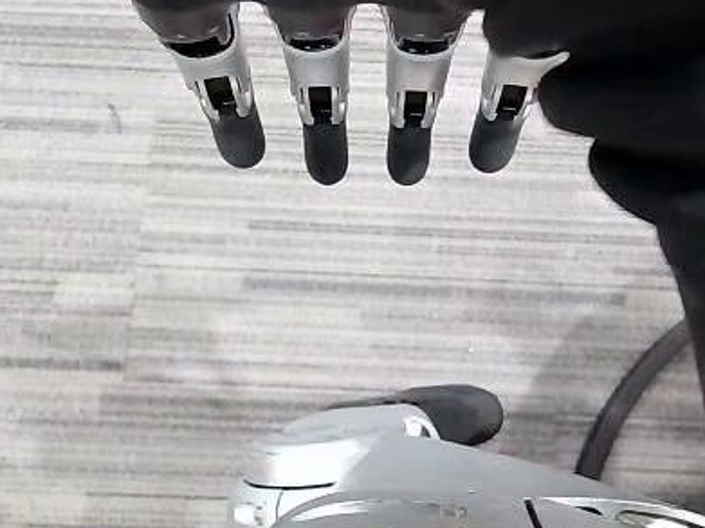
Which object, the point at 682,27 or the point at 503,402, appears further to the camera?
the point at 503,402

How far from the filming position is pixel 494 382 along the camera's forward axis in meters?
0.542

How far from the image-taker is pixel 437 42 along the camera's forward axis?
150 millimetres

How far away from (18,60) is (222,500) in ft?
1.746

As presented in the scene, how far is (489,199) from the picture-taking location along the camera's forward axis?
0.597 meters

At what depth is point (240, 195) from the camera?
60.8 cm

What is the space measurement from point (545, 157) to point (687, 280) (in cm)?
57.5

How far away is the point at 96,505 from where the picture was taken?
0.546 meters

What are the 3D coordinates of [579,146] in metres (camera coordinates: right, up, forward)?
(0.256, 0.131, 0.612)

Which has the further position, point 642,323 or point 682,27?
point 642,323

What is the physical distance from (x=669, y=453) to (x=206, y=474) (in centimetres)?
47.1

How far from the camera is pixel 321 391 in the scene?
0.554m

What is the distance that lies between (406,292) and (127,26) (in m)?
0.437

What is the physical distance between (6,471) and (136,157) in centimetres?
35.2

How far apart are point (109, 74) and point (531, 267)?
0.512 metres

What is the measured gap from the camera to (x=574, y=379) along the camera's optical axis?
542 mm

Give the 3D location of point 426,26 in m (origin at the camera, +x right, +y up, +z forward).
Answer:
(0.018, 0.057, 0.137)

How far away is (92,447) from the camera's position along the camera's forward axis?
55.9cm

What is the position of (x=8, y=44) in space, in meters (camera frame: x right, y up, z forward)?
(-0.383, 0.243, 0.655)

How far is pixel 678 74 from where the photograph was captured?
5.8cm
